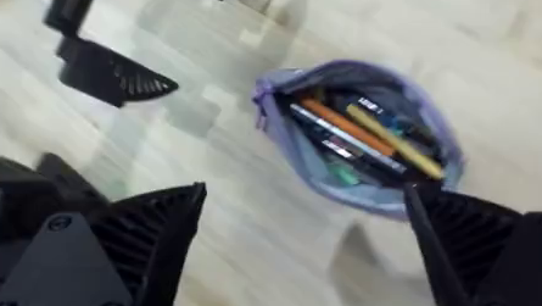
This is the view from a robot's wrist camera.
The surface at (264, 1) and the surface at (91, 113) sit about 259 mm from each other.
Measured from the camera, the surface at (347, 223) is 449 mm away.
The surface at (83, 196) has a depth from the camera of 547 mm.
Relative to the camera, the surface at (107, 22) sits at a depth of 593 mm.
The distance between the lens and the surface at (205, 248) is 498 mm.
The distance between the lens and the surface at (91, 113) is 579 mm.
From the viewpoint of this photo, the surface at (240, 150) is 502 mm away.
